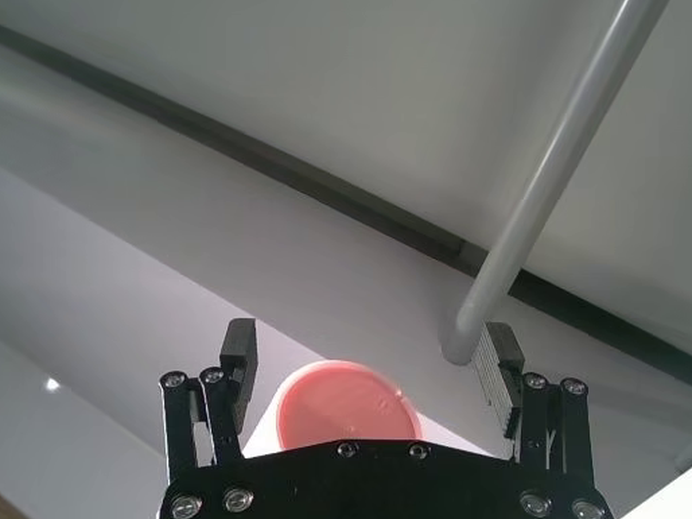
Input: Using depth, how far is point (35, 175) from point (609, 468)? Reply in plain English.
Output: Around 103.6 cm, point to point.
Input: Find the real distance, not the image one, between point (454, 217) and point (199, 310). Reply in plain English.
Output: That's roughly 47.8 cm.
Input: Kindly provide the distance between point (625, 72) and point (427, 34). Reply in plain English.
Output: Around 35.2 cm.
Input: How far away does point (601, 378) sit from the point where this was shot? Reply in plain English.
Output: About 87.8 cm.
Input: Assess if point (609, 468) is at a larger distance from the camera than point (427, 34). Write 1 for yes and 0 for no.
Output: 0
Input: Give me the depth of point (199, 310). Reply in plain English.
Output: Looks like 83.8 cm.
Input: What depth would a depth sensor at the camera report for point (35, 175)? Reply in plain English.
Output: 93.5 cm.
